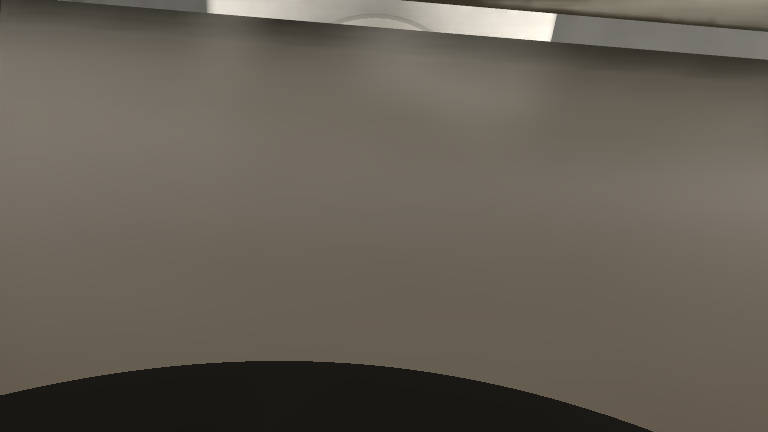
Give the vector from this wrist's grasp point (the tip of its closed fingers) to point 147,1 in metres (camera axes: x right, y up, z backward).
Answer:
(-0.056, 0.033, -0.002)

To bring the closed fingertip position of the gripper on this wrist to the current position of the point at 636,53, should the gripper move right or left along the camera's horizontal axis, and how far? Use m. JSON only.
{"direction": "right", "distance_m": 0.035}

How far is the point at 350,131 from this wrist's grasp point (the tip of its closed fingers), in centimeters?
12.6

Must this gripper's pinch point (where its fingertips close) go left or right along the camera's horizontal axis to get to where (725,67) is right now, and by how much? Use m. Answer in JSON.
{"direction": "right", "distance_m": 0.044}

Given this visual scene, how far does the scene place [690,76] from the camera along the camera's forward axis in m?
0.07

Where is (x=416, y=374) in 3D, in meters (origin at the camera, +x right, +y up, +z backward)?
(0.001, -0.006, -0.026)

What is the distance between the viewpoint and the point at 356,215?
0.03 metres

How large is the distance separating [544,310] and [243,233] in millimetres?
12

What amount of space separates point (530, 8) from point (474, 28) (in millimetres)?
82

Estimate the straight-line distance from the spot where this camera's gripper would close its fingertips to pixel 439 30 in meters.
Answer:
0.03

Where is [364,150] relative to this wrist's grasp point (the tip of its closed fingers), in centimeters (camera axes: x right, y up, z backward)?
(0.1, -1.6, 12.9)

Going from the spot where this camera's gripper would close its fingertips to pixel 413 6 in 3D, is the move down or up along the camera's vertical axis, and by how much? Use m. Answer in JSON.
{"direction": "up", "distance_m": 0.030}

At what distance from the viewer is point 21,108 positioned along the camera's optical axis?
41 millimetres

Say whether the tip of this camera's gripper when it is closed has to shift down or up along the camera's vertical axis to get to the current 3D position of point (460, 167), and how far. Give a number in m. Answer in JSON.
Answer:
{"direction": "down", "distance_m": 0.017}

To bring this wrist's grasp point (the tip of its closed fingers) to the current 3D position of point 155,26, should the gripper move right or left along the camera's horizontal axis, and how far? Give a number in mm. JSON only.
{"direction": "left", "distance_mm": 22}

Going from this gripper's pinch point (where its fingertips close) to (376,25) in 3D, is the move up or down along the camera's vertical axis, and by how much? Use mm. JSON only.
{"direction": "up", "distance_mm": 26}

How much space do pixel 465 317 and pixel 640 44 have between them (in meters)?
0.17

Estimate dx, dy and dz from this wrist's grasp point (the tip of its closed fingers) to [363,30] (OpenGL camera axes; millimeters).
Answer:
(0, 4, 82)

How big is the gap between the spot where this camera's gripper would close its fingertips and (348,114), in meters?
0.12

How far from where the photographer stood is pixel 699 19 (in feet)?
0.28
